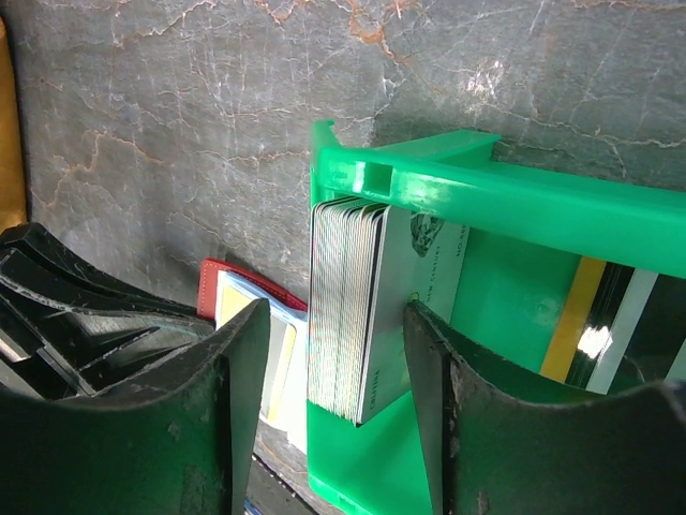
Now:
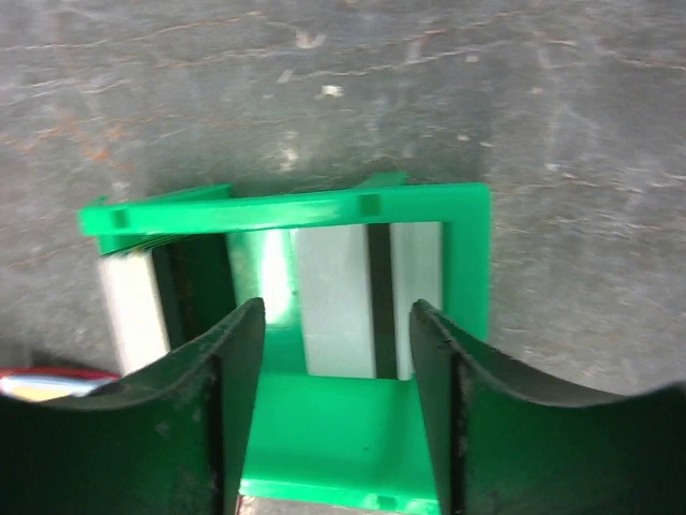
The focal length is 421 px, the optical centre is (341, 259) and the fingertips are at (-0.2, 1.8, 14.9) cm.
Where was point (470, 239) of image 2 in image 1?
out of view
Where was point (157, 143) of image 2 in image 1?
[462, 26]
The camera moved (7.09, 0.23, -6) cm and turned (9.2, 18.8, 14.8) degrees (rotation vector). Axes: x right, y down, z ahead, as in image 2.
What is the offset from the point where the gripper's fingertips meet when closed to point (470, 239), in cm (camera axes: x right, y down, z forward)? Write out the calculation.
Match in image 1: out of view, so can't triangulate
Estimated depth ≈ 13.2 cm
Right of the camera = (x − centre x) × depth ÷ focal length = (470 − 341) × 13.2 ÷ 421 = 4.0 cm
Down from the camera = (y − centre y) × depth ÷ focal length = (239 − 259) × 13.2 ÷ 421 = -0.6 cm
From the fingertips = (right, down, depth) − fingertips = (4.0, -0.6, 13.2) − (-0.2, 1.8, 14.9) = (4.2, -2.4, -1.7) cm
Between the fingers? no
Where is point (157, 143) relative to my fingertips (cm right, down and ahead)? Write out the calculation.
Match in image 1: (462, 26)
Lens distortion: small
With the camera's turn undone = (462, 26) rotated by (-9.2, -18.8, -14.8) degrees = (269, 107)
Parallax in x = 269 − 157 = 112 px
Pixels from centre = 269 − 341 = -72 px
Depth = (focal length × move right − pixels from centre × move ahead) ÷ parallax = (421 × 7.09 − (-72) × (-6)) ÷ 112 = (2984.89 − 432) ÷ 112 = 2552.89 ÷ 112 = 22.8 cm
Right of the camera = (x − centre x) × depth ÷ focal length = (157 − 341) × 22.8 ÷ 421 = -10.0 cm
Down from the camera = (y − centre y) × depth ÷ focal length = (143 − 259) × 22.8 ÷ 421 = -6.3 cm
From the fingertips = (right, down, depth) − fingertips = (-10.0, -6.3, 22.8) − (-0.2, 1.8, 14.9) = (-9.8, -8.1, 7.9) cm
Between the fingers? no
